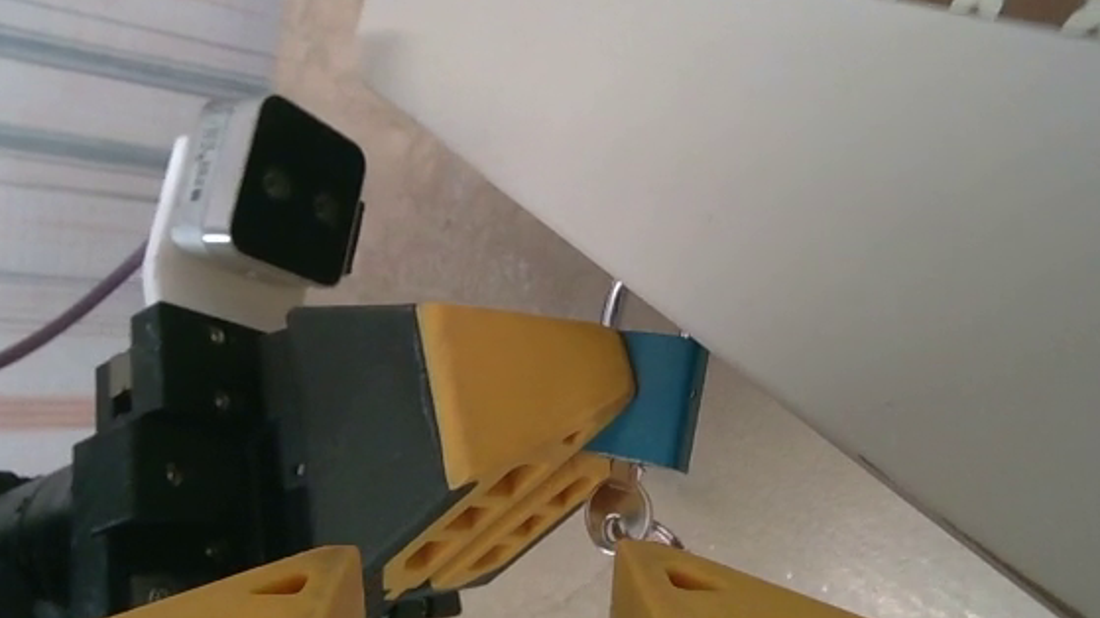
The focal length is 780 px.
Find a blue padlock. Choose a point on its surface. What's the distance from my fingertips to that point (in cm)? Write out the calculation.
Where the fingertips would meet: pixel (489, 580), depth ≈ 9.4 cm
Blue padlock: pixel (652, 433), depth ≈ 14.1 cm
Forward = object depth - fingertip depth = 14.1 - 9.4 = 4.7 cm
Right of the fingertips ≈ 3.0 cm
Down from the fingertips ≈ -1.0 cm
Total distance = √(forward² + right² + down²) = √(4.7² + 3.0² + (-1.0)²) = 5.7 cm
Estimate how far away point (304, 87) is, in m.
0.547
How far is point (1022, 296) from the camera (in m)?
0.076
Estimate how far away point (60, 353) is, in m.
0.656
